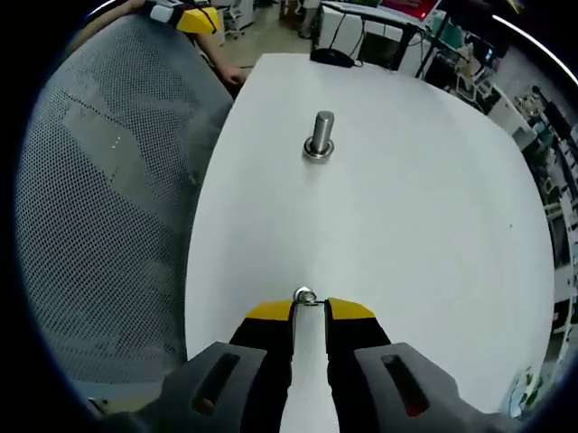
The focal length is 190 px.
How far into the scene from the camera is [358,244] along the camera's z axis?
203 mm

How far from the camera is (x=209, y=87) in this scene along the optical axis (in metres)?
0.234

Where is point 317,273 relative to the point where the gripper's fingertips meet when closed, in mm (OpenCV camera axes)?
(5, 4, 61)

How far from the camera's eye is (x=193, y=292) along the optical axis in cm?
17.0

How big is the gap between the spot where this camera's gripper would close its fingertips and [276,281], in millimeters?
67

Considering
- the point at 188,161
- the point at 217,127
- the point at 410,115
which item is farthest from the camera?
the point at 410,115

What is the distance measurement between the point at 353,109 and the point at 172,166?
0.993 feet

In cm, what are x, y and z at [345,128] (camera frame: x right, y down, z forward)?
(6.8, -13.6, 26.8)

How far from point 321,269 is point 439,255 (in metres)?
0.163

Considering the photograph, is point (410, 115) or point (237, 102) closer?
point (237, 102)

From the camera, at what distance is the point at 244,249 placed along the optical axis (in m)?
0.193

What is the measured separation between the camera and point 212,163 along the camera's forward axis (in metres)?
0.231

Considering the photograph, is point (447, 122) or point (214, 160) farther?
point (447, 122)

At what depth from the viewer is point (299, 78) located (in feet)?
1.062

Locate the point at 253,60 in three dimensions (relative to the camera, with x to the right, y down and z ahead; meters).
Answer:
(-0.720, -2.317, 2.074)

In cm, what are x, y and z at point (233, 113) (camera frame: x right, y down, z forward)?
(-11.4, -17.3, 27.2)

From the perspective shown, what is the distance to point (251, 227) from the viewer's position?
0.663 feet

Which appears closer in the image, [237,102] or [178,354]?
[178,354]

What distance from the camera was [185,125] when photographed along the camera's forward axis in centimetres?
21.4

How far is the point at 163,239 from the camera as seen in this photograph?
0.630ft

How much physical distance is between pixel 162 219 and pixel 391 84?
0.548 meters

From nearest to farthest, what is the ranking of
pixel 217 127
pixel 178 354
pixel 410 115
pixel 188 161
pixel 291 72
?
pixel 178 354
pixel 188 161
pixel 217 127
pixel 410 115
pixel 291 72

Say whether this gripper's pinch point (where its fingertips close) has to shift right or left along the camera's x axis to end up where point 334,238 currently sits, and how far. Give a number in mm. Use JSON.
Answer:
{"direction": "right", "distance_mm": 24}

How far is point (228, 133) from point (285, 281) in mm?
225

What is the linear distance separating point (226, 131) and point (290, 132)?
0.324 ft

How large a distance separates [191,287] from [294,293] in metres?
0.113

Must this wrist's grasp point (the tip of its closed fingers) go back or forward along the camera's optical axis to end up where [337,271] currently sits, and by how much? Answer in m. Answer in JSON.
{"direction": "forward", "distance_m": 0.063}
